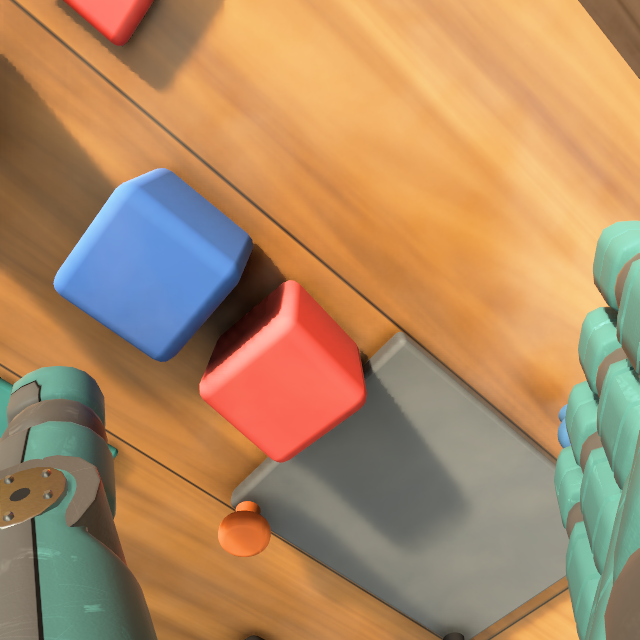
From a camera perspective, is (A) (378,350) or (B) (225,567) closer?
(A) (378,350)

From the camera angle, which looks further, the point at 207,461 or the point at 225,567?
the point at 225,567

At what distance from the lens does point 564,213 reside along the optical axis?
0.690 feet

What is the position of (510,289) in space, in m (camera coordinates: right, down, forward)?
(0.087, -0.014, 0.224)

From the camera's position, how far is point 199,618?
1.021 feet

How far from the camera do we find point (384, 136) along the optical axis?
0.646 feet

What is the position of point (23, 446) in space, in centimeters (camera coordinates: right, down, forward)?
(-7.6, 3.2, 12.6)

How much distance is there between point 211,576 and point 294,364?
7.39 inches

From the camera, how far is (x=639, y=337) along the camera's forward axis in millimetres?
108

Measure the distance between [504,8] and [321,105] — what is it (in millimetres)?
74

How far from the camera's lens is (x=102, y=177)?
202 millimetres

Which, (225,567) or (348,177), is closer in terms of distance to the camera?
(348,177)

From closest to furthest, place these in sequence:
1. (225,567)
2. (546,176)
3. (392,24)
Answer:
(392,24) < (546,176) < (225,567)

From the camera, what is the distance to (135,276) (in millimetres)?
167

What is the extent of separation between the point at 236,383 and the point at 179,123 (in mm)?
104

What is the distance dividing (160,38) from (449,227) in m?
0.135

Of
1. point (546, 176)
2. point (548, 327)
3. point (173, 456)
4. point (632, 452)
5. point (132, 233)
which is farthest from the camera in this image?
point (173, 456)

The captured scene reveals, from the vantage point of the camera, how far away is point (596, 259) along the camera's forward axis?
0.499ft

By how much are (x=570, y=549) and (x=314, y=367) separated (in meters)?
0.101

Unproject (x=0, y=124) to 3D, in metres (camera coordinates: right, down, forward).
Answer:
(-0.125, -0.077, 0.194)

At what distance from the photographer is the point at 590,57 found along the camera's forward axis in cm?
18.6

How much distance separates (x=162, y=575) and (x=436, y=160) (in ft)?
0.908

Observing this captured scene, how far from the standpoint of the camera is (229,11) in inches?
7.05
